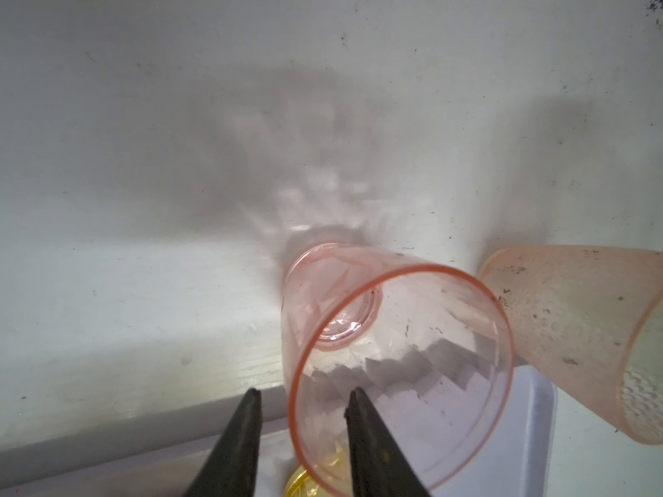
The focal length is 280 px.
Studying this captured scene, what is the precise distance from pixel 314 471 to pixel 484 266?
0.150 m

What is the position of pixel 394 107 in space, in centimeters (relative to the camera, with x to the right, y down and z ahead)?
(3.2, -6.8, 14.7)

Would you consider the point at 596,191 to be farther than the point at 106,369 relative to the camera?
Yes

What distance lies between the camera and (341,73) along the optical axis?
135 mm

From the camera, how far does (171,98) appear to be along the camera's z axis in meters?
0.114

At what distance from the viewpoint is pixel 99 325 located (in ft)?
0.397

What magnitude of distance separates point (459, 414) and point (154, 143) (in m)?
0.160

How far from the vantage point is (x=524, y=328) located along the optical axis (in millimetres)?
151

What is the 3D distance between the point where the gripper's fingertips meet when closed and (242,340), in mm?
63

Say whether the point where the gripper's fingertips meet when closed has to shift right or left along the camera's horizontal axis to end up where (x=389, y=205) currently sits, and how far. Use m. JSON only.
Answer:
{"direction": "right", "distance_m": 0.041}

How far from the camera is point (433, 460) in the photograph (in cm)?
10.4

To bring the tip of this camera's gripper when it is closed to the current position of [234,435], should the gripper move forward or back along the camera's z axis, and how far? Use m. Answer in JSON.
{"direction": "back", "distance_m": 0.024}

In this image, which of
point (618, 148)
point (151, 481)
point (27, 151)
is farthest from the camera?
point (618, 148)

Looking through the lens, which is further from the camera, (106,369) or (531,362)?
(531,362)

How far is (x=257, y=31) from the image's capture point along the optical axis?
120 millimetres

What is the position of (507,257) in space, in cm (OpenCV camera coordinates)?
(10.0, 0.5, 17.3)

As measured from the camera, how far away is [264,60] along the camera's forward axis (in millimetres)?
123

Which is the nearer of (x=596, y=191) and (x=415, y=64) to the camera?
(x=415, y=64)

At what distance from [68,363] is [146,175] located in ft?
0.298

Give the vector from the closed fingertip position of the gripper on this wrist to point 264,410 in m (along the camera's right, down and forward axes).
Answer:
(-0.029, 0.038, 0.062)

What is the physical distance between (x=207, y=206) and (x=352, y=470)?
0.113 metres

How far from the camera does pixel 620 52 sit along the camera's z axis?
0.185 meters

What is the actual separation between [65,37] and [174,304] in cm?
11.2

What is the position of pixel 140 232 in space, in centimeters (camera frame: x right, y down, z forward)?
(-8.8, -0.7, 12.0)

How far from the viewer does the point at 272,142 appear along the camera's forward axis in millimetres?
132

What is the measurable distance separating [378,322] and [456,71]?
0.135 meters

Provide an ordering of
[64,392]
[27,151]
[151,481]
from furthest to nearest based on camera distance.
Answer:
[151,481] > [64,392] > [27,151]
